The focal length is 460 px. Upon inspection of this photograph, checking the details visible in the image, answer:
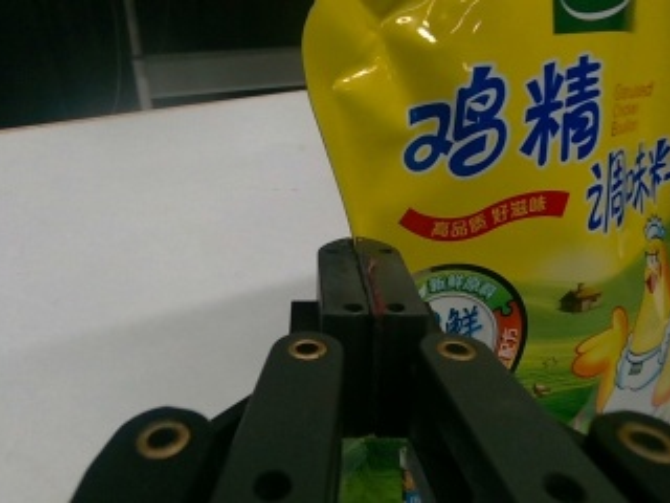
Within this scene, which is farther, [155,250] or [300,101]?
[300,101]

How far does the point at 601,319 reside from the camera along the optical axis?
0.13 m

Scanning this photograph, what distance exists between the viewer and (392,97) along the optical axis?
0.10m

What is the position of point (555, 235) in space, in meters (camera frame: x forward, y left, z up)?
(0.113, -0.053, 0.004)

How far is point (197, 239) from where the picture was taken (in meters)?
0.27

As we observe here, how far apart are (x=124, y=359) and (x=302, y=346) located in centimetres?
15.6

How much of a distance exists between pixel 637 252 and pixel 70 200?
30.9 cm

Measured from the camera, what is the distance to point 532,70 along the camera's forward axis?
99mm

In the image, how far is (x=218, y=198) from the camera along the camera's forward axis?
308 mm

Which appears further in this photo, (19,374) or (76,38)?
(76,38)

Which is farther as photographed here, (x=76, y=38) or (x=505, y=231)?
(x=76, y=38)

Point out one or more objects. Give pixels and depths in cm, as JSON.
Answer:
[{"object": "pouch", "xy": [534, 158], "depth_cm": 10.5}]

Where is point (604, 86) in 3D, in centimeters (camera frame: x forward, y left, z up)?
(10.4, -6.0, 3.7)

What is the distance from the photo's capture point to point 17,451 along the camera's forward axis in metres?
0.16

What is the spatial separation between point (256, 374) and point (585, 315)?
130 millimetres

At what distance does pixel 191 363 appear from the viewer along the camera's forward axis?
7.83 inches

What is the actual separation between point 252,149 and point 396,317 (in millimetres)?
316

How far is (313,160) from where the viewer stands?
0.36m
